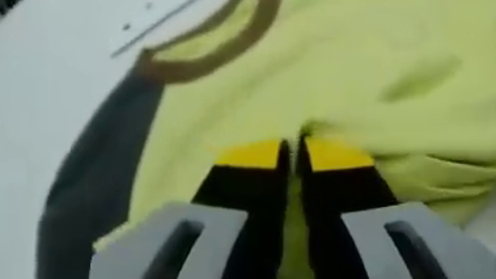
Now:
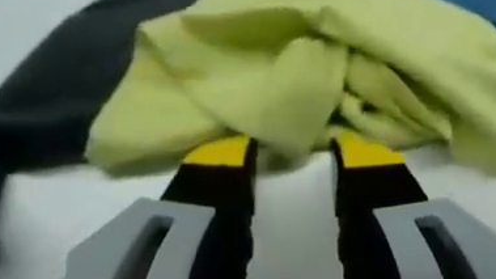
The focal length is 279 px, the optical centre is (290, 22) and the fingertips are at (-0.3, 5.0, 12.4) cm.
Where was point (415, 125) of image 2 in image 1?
[482, 187]
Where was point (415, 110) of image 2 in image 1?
[476, 174]
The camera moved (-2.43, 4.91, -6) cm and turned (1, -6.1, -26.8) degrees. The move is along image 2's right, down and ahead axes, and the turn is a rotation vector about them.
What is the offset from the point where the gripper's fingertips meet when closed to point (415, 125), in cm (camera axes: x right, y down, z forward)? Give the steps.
In image 1: (482, 187)
Lens distortion: too large to triangulate
Estimated depth ≈ 13.3 cm
Right of the camera ≈ 6.8 cm
Down from the camera ≈ 5.6 cm
Offset = (right, down, depth) - fingertips = (6.8, 5.6, 13.3) - (-0.3, 5.0, 12.4) = (7.1, 0.6, 0.9) cm
Between the fingers? no
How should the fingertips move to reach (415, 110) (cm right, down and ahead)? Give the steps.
In image 1: (476, 174)
Lens distortion: too large to triangulate
Estimated depth ≈ 13.0 cm
Right of the camera ≈ 6.5 cm
Down from the camera ≈ 4.6 cm
Offset = (right, down, depth) - fingertips = (6.5, 4.6, 13.0) - (-0.3, 5.0, 12.4) = (6.8, -0.4, 0.6) cm
Between the fingers? no
